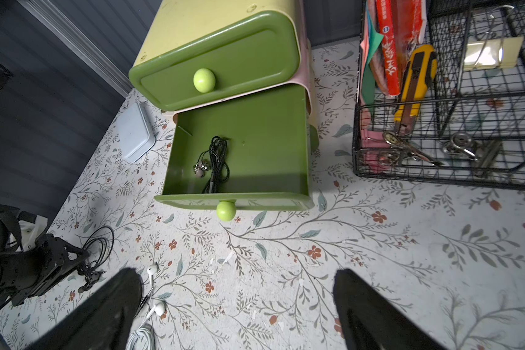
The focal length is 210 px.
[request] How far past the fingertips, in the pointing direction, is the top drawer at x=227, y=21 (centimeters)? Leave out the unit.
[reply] 16.2
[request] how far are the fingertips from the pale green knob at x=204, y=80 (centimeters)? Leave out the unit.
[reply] 18.1
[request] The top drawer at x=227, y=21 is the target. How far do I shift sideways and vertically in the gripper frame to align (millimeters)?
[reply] 12 left, 108 up
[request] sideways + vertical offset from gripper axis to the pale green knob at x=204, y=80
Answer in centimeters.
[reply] 3.7 left, 6.0 up
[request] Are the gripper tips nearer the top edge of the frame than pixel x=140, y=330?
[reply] yes
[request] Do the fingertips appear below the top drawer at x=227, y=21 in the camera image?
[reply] yes
